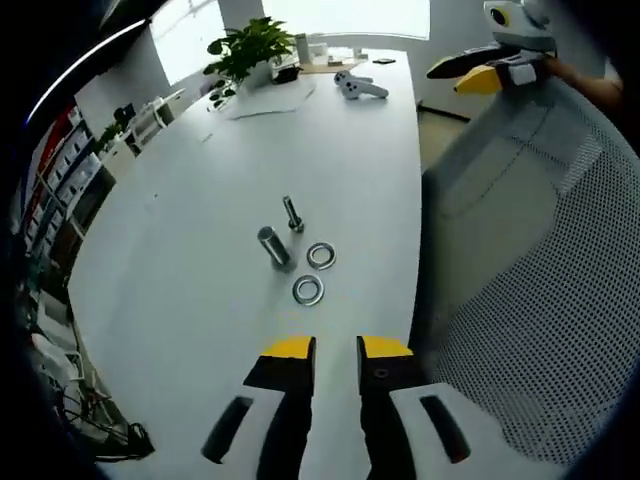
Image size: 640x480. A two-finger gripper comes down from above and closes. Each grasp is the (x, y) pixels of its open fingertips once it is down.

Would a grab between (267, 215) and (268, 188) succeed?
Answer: No

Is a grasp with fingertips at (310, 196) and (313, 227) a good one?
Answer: No

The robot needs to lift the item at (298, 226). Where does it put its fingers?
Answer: [[282, 217], [303, 213]]

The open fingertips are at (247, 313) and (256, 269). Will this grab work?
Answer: No

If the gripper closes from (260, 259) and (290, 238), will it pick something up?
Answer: Yes

